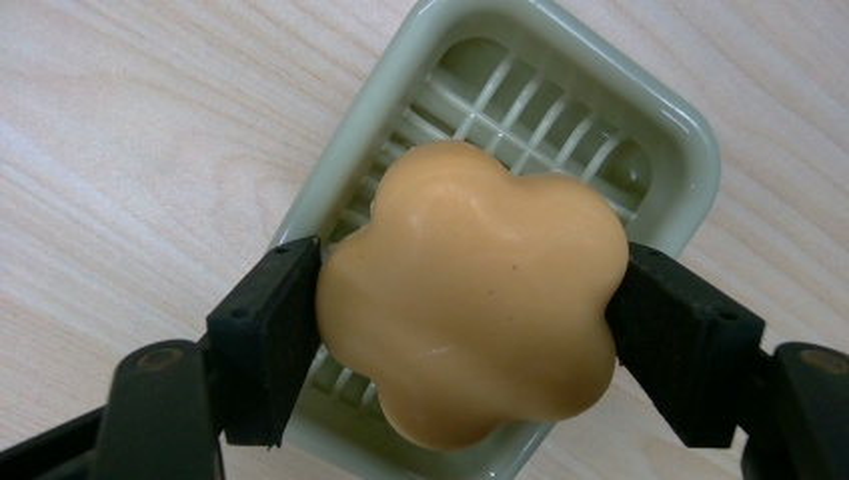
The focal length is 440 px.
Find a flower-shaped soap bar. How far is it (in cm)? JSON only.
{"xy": [467, 285], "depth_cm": 6.9}
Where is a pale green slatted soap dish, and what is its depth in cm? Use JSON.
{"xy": [497, 75], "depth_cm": 11.3}
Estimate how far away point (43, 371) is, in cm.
13.7
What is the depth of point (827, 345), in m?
0.16
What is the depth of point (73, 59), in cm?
12.1
